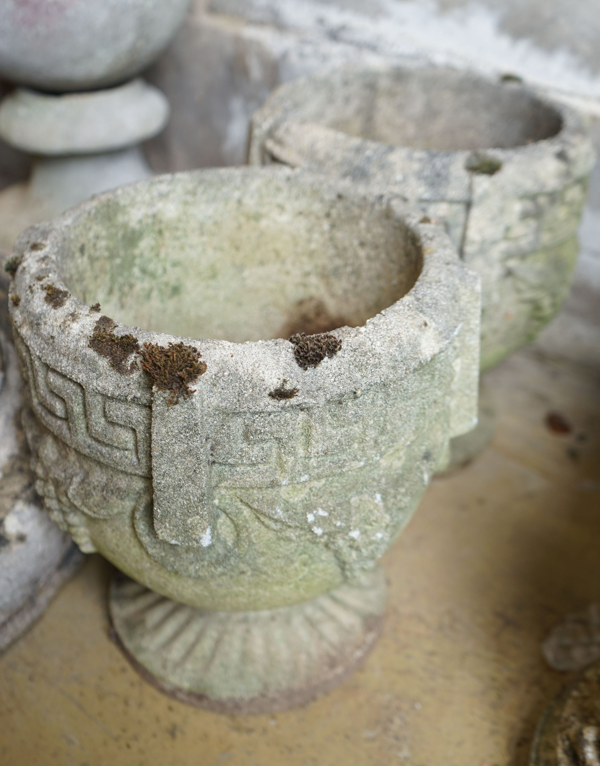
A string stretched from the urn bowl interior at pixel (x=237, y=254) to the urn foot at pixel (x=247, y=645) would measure three hundred sixty-three millimetres.
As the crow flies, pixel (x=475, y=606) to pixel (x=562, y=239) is three hundred seventy-three millimetres.
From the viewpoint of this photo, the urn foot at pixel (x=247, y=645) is one thousand seventeen millimetres away.
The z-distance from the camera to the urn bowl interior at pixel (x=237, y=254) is one thousand eighty millimetres.
